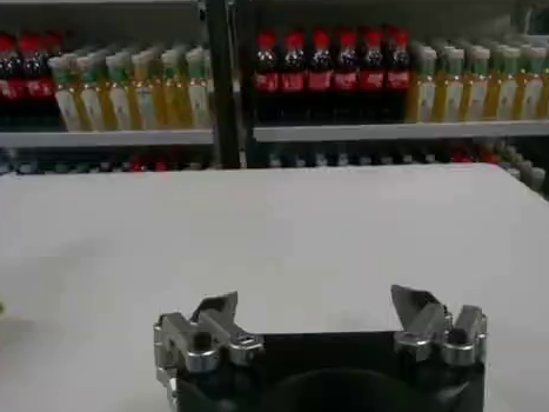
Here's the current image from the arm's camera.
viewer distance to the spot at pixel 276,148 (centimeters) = 127.7
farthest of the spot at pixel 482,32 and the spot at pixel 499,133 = spot at pixel 482,32
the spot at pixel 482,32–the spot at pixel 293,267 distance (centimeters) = 130.3
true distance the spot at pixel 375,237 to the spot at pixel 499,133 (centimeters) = 85.8
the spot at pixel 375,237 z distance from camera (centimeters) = 41.8
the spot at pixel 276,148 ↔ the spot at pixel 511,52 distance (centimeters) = 73.2
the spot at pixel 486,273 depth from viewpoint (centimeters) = 34.7
